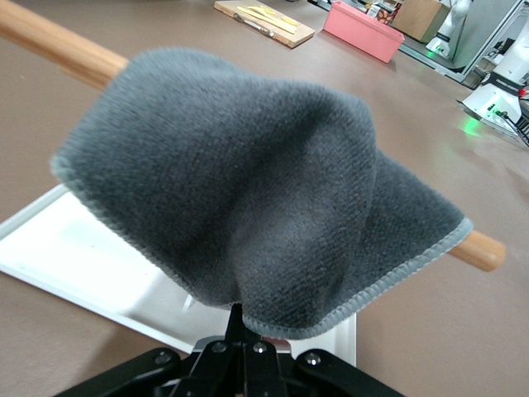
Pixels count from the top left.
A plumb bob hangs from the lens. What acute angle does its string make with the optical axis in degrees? 54 deg
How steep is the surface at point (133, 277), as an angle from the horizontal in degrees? 2 deg
